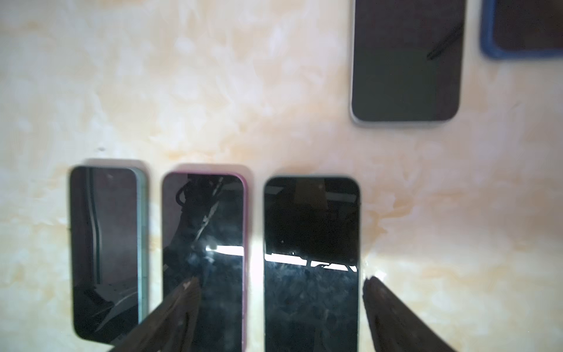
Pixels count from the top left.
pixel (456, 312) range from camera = 0.141 m
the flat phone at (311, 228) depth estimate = 0.149 m
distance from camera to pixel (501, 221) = 0.136 m
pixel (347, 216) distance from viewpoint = 0.145 m
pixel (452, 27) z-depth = 0.128 m
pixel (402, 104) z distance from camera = 0.135 m
